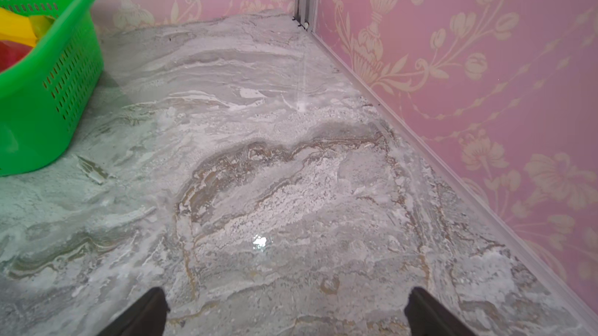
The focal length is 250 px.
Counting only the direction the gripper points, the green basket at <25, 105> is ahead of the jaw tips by 13.2 centimetres.
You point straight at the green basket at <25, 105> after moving 20.8 centimetres to the left and 3.6 centimetres up.
